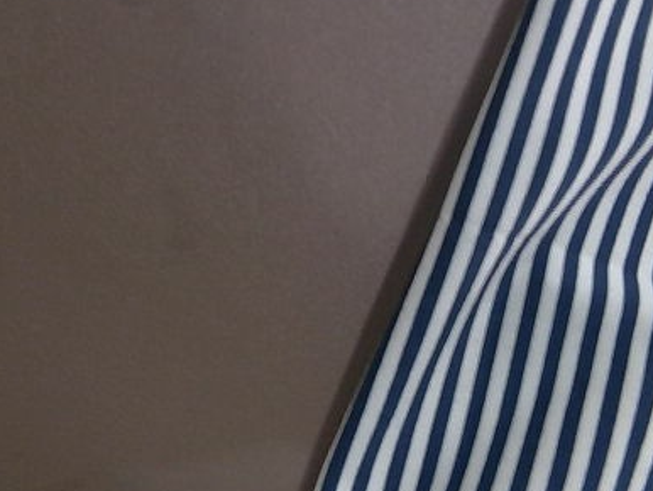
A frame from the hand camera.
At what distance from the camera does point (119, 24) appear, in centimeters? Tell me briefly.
Close to 14.5 cm.
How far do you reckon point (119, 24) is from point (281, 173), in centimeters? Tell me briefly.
Around 4.0 cm, point to point.
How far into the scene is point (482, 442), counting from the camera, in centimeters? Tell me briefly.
About 15.9 cm from the camera.
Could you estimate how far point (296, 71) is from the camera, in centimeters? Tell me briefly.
Close to 15.0 cm.
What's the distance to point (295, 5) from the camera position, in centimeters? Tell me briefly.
Somewhere near 14.8 cm.
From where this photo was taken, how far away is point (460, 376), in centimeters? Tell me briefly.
The depth is 15.8 cm.
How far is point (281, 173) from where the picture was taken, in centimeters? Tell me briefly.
Roughly 15.1 cm.
